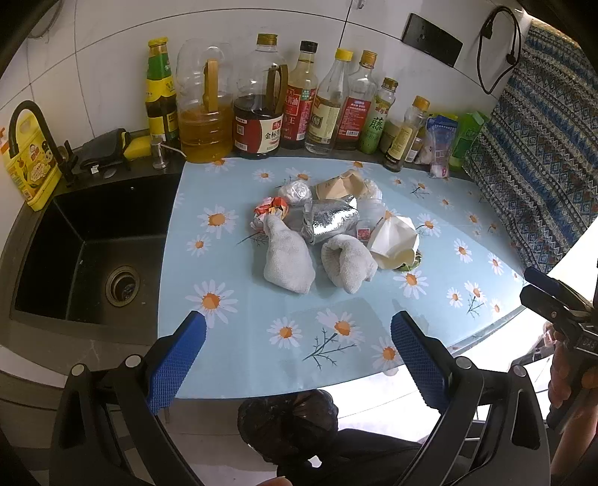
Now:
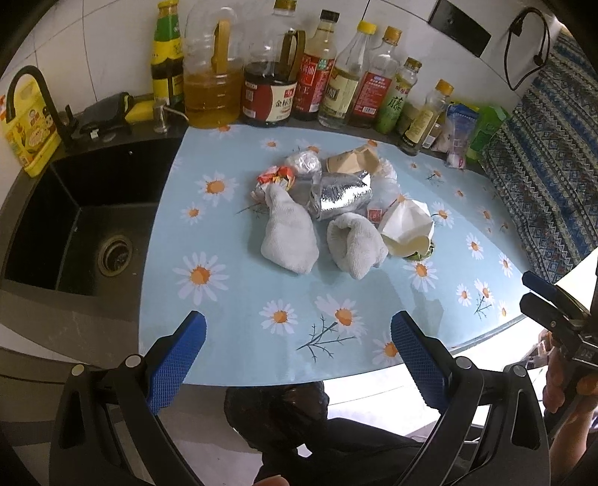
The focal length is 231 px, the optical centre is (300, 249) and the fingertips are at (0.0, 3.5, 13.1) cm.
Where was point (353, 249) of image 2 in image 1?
[346, 267]
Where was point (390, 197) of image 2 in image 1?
[376, 216]
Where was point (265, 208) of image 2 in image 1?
[264, 237]
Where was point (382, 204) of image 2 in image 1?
[369, 223]
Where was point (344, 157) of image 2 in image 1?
[332, 183]
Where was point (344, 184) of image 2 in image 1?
[332, 210]
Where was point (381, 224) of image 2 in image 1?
[369, 242]
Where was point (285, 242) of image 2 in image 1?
[285, 266]
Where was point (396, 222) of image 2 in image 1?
[383, 238]
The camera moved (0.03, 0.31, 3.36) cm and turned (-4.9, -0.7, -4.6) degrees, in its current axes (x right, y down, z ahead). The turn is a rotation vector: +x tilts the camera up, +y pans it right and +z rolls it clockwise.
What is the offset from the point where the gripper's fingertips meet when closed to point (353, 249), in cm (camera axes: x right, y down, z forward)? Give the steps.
Same point in image 1: (346, 267)
Lens distortion: small
Corrected for the turn = (346, 267) rotated by (4.9, 0.7, 4.6) degrees = (348, 251)
Disparity in x = 348 − 353 = -5 px, too small to triangulate
Depth by eye ≈ 24.4 cm
Right of the camera ≈ 5.8 cm
Down from the camera ≈ 0.0 cm
From the fingertips = (right, down, depth) − fingertips = (5.8, 0.0, 24.4) − (0.0, 3.5, 13.1) = (5.8, -3.5, 11.3) cm
Is that point where the fingertips would close? no
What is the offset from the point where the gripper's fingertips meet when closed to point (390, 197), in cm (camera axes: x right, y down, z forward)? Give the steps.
Same point in image 1: (376, 216)
Lens distortion: small
Corrected for the turn = (376, 216) rotated by (4.9, 0.7, 4.6) degrees = (384, 202)
Disparity in x = 384 − 390 = -6 px, too small to triangulate
Depth by eye ≈ 31.5 cm
Right of the camera ≈ 13.2 cm
Down from the camera ≈ -7.7 cm
From the fingertips = (right, down, depth) − fingertips = (13.2, -7.7, 31.5) − (0.0, 3.5, 13.1) = (13.2, -11.2, 18.4) cm
Is that point where the fingertips would close? no
